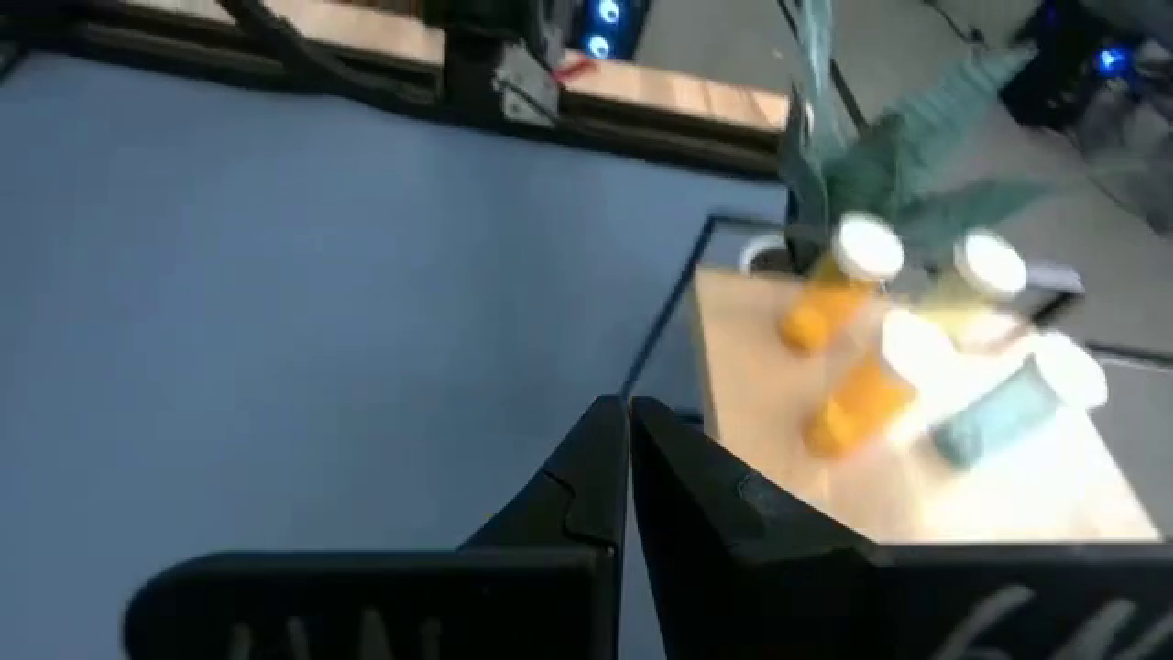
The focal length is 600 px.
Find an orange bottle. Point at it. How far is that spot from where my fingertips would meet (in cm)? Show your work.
Where the fingertips would meet: pixel (639, 426), depth ≈ 10.9 cm
Orange bottle: pixel (862, 263), depth ≈ 22.7 cm
Forward = object depth - fingertip depth = 22.7 - 10.9 = 11.8 cm
Right of the fingertips ≈ 9.7 cm
Down from the fingertips ≈ -4.2 cm
Distance = sqrt(forward^2 + right^2 + down^2) = sqrt(11.8^2 + 9.7^2 + (-4.2)^2) = 15.8 cm
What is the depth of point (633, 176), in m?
0.579
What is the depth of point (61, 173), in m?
0.436
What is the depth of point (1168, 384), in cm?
197.5
